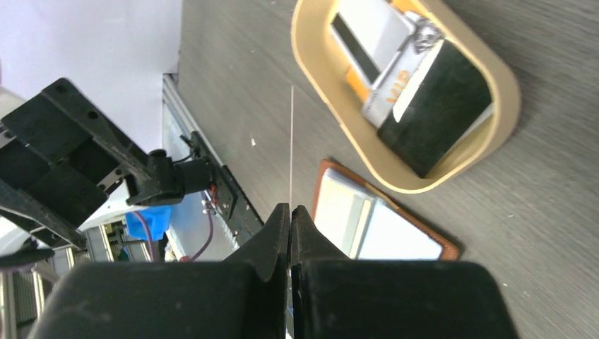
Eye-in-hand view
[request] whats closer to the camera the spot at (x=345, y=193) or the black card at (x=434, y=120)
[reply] The black card at (x=434, y=120)
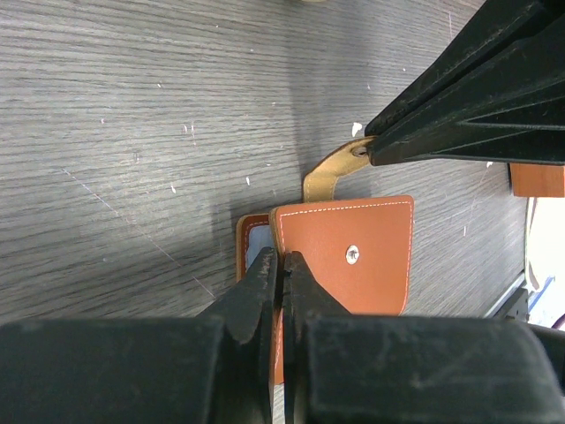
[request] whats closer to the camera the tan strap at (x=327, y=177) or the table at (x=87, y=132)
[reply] The table
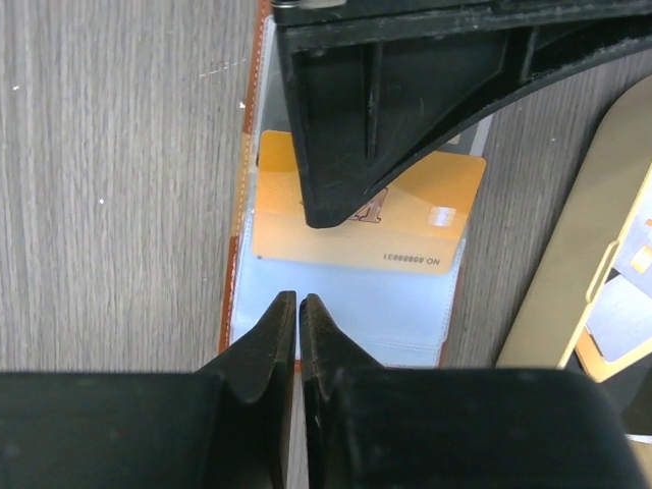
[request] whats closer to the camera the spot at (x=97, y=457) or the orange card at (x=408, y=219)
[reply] The spot at (x=97, y=457)
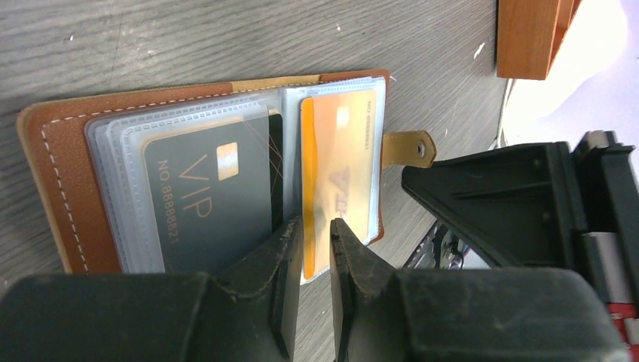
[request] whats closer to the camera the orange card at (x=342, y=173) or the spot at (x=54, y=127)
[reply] The spot at (x=54, y=127)
